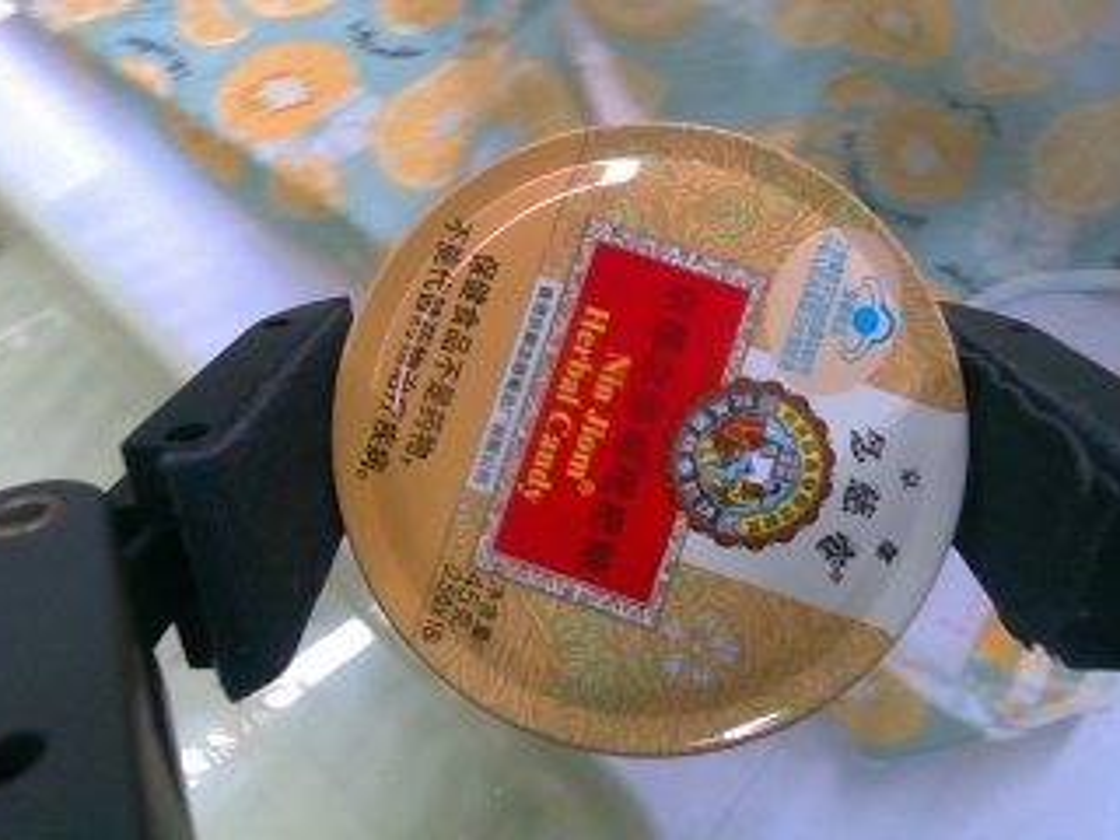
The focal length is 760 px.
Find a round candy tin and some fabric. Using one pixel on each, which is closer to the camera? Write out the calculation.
Round candy tin: at (649, 439), depth ≈ 7.6 cm
Fabric: at (1051, 131), depth ≈ 29.9 cm
Compare the depths: 7.6 < 29.9
Answer: round candy tin
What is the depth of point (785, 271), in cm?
7.8
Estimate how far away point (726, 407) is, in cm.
7.6
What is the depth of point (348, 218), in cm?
21.6
